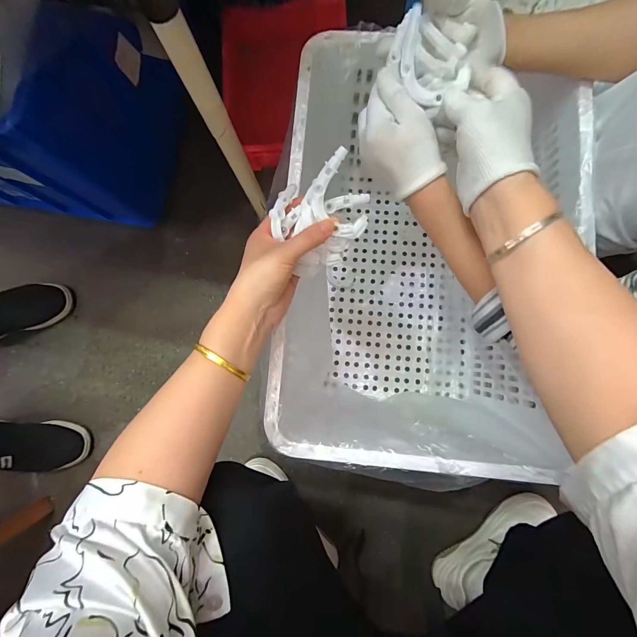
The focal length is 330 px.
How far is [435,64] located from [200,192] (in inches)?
21.57

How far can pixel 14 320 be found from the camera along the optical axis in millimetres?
727

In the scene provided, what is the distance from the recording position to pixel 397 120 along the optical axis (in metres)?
0.338

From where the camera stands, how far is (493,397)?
57.0cm

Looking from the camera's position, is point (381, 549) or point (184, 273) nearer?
point (381, 549)

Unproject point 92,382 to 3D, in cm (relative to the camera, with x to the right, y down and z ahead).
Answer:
(-49.9, 14.1, 73.5)

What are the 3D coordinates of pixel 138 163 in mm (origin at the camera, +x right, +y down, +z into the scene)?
(-367, -317, 681)

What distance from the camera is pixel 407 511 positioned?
670 millimetres

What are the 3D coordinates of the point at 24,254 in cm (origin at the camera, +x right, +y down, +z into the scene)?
(-79.6, -17.4, 90.2)

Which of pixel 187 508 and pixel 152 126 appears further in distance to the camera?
pixel 152 126

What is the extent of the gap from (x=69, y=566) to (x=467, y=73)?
492 millimetres

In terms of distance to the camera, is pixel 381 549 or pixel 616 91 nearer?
pixel 616 91

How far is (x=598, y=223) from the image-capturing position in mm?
393

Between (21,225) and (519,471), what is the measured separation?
3.975 ft

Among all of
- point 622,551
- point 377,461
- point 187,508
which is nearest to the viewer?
point 622,551

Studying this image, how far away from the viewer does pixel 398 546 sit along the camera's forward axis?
2.140 feet

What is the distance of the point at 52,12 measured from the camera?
447 millimetres

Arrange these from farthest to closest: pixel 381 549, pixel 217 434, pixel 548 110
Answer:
1. pixel 381 549
2. pixel 548 110
3. pixel 217 434

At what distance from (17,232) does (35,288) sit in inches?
10.56

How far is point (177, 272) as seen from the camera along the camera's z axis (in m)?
0.751

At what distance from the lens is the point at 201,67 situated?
1.073ft

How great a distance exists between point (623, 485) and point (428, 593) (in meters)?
0.581

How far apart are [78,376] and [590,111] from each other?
38.83 inches
